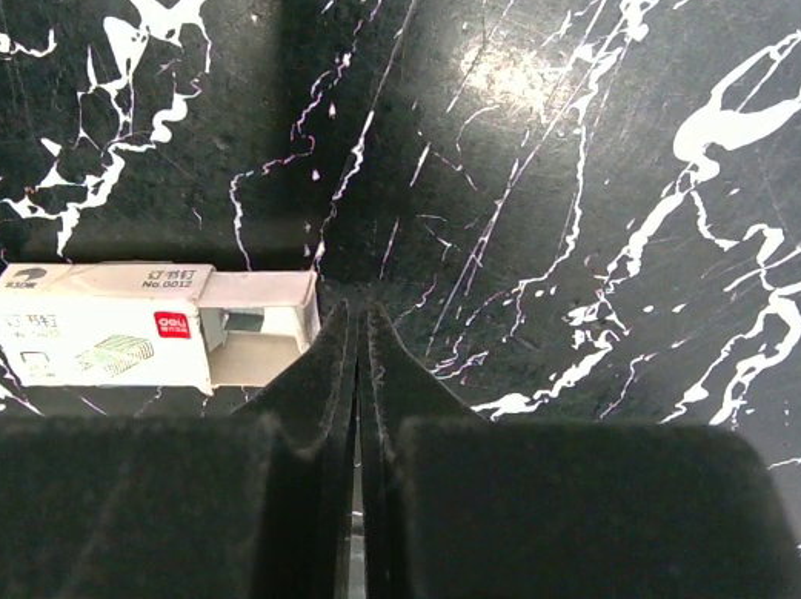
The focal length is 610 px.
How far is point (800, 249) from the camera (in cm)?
15.4
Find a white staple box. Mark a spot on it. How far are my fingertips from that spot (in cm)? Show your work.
Where the fingertips would meet: at (359, 316), depth: about 14.9 cm
White staple box: at (205, 329), depth: about 15.1 cm
Forward = object depth - fingertip depth = 15.1 - 14.9 = 0.2 cm
Right of the fingertips: about -3.9 cm
Down from the fingertips: about 0.4 cm
Total distance = sqrt(forward^2 + right^2 + down^2) = sqrt(0.2^2 + (-3.9)^2 + 0.4^2) = 3.9 cm
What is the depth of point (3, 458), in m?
0.032
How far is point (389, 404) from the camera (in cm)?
8.4
